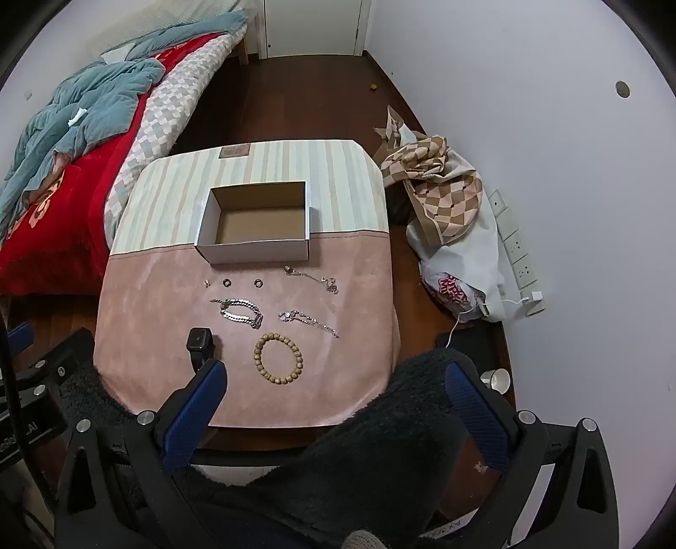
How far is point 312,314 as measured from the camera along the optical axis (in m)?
0.414

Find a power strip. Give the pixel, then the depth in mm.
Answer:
[517, 254], 716 mm

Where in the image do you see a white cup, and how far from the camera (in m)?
(498,380), 0.717 m

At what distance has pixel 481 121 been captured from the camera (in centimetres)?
72.9

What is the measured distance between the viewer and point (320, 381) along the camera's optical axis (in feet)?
1.243

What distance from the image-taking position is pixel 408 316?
89.8 centimetres

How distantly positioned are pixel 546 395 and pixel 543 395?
1.4 cm

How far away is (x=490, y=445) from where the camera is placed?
0.064 meters

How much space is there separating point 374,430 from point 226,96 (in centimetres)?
198.0

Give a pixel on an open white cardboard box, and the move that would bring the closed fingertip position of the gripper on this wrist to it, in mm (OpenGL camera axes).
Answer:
(258, 249), offset (-124, 95, -265)

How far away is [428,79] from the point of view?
3.162 ft

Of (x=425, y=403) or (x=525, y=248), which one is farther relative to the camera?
(x=525, y=248)

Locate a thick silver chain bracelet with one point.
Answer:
(240, 312)

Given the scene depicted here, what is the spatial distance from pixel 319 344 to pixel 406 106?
156.5cm

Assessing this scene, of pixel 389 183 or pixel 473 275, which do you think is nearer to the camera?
pixel 473 275

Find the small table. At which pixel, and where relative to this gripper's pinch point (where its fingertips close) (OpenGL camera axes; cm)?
(140, 338), offset (-35.8, -5.6, -23.9)

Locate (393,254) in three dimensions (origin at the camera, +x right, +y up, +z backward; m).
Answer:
(0.217, 0.127, -0.978)

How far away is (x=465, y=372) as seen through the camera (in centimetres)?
8.9

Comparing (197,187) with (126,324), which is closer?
(126,324)

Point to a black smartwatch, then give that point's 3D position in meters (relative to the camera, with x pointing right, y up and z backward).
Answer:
(199, 342), at (-0.199, -0.081, -0.336)

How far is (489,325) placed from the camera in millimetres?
884

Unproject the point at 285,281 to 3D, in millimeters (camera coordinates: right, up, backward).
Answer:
(-85, 10, -430)

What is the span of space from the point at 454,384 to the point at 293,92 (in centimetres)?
186.6
